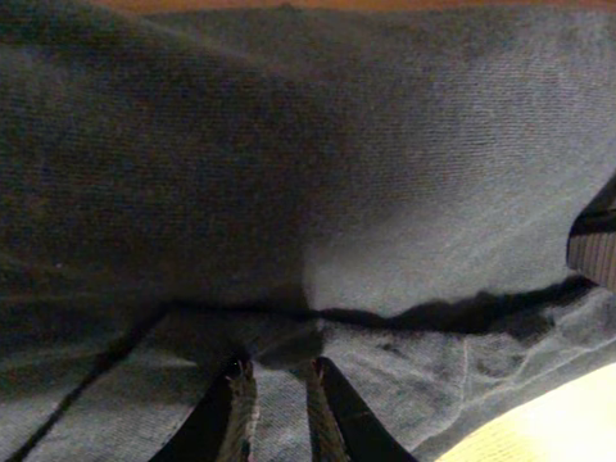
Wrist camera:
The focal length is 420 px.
offset to the black fabric seen at <252, 167>, gripper frame	left: 0.2 inches, up: 2.0 inches, forward: 0.1 inches
